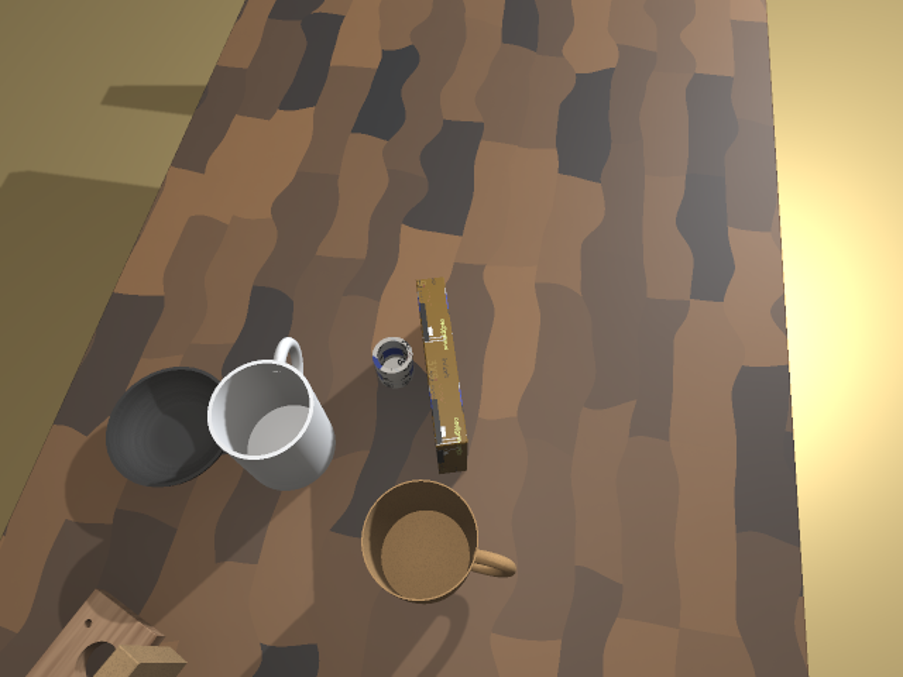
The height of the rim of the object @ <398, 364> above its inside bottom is 3.4 cm.
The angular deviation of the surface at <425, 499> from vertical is 3°.
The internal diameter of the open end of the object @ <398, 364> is 2.7 cm.
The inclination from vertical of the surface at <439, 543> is 90°.
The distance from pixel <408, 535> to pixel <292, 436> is 13.5 cm.
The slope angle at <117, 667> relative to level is 0°.
